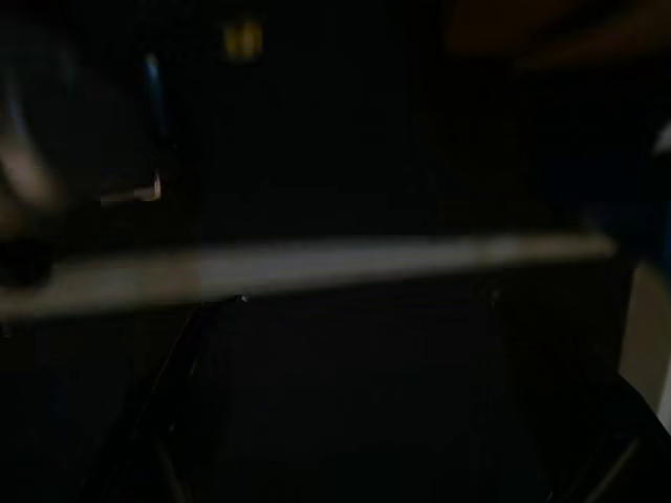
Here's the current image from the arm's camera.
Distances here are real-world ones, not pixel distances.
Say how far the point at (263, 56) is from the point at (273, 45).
0.017 m
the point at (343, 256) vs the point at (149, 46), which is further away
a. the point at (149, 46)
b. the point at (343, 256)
b
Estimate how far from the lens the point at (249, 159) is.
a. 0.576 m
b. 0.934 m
a
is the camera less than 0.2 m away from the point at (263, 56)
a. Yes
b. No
b
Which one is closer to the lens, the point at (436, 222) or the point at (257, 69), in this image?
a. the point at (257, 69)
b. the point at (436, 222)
a
